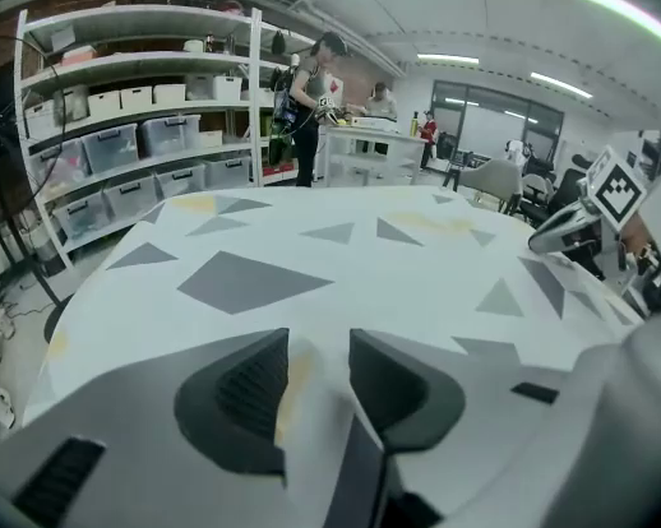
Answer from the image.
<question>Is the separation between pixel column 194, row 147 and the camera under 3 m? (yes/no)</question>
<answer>yes</answer>
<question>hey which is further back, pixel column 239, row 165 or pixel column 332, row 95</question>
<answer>pixel column 332, row 95</answer>
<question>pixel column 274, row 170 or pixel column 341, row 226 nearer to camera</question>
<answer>pixel column 341, row 226</answer>
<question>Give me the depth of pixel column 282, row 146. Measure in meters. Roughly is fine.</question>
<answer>1.4 m</answer>
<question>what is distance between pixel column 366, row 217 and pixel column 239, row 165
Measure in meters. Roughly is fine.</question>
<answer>1.9 m</answer>
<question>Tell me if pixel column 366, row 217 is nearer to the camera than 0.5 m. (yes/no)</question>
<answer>yes</answer>
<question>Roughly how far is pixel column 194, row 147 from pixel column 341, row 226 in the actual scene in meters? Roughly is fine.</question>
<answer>1.9 m</answer>
